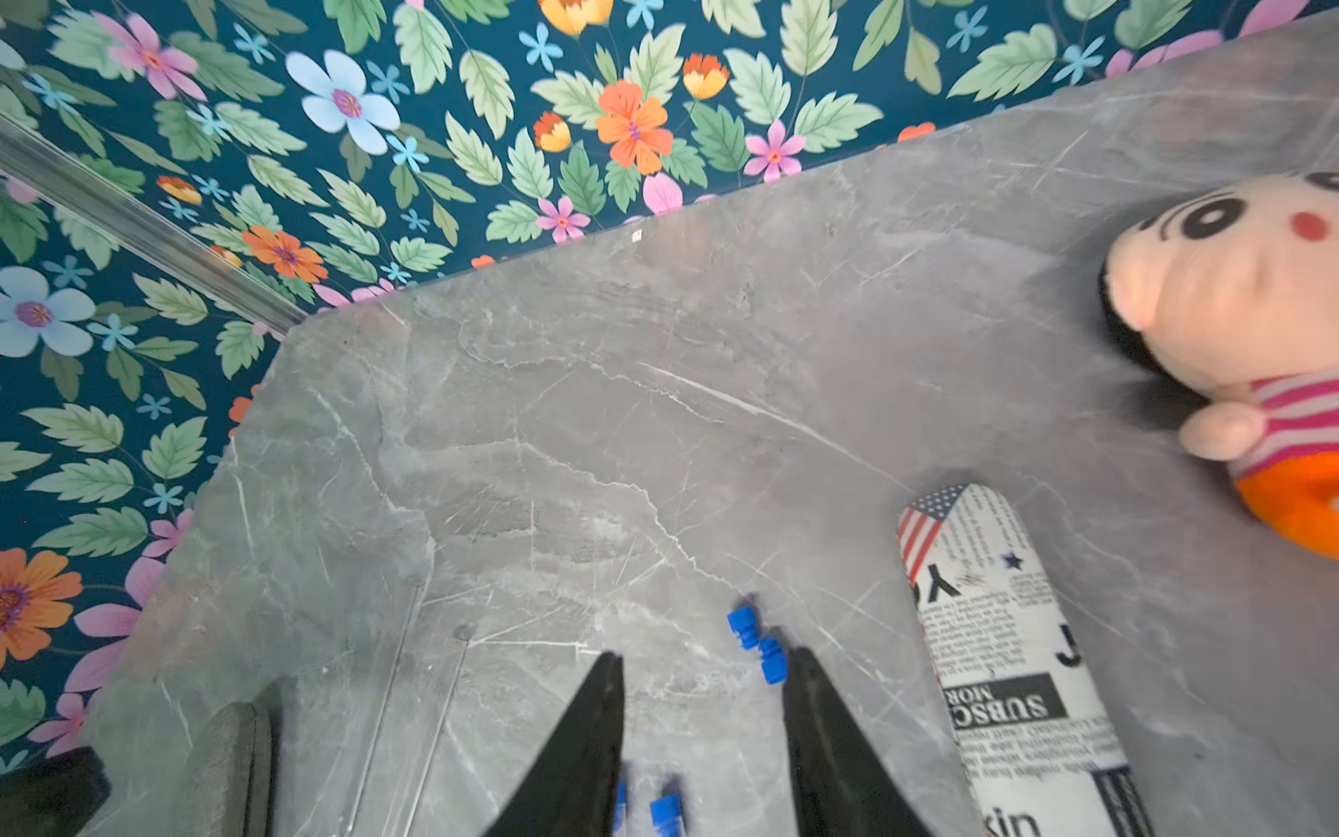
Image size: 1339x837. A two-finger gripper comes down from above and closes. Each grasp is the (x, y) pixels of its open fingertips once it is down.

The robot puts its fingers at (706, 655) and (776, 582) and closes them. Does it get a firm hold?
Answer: Yes

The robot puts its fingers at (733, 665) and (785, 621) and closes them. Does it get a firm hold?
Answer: Yes

